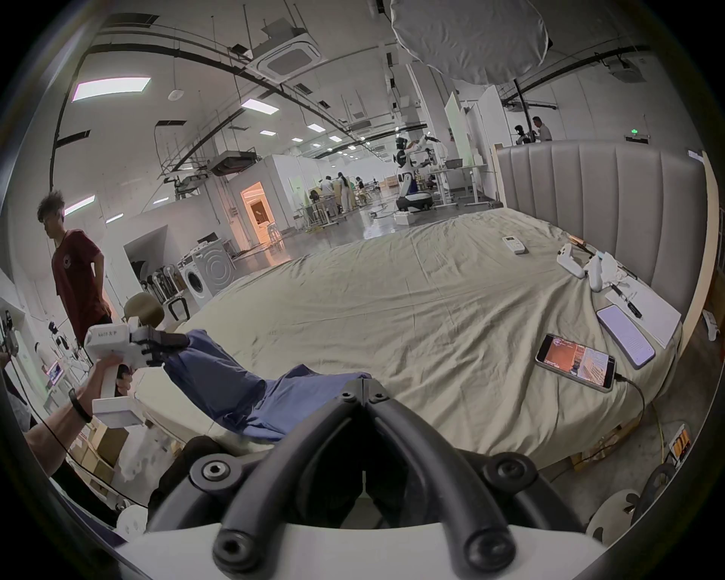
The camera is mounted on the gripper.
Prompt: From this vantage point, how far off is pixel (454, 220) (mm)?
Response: 1056 millimeters

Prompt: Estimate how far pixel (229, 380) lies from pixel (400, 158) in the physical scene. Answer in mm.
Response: 4287 millimeters

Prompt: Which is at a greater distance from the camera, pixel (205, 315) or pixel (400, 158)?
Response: pixel (400, 158)

